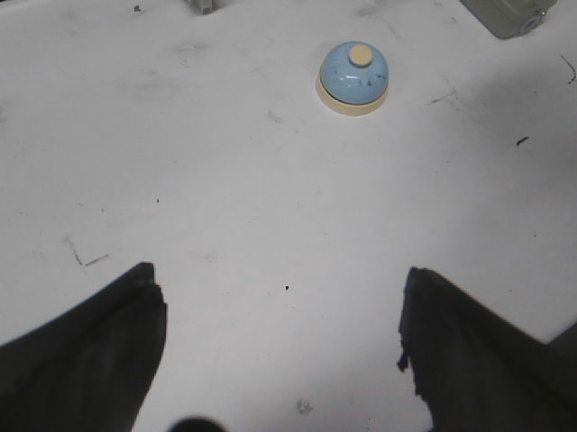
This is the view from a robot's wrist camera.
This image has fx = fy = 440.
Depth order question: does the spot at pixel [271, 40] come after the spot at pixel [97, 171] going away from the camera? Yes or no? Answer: Yes.
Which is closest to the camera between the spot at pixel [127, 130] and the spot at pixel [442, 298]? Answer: The spot at pixel [442, 298].
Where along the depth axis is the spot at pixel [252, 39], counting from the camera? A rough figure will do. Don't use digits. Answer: Forty-two centimetres.
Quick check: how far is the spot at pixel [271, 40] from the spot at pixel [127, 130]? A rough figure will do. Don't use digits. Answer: Sixteen centimetres.
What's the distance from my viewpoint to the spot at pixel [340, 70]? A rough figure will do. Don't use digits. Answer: Thirty-seven centimetres.
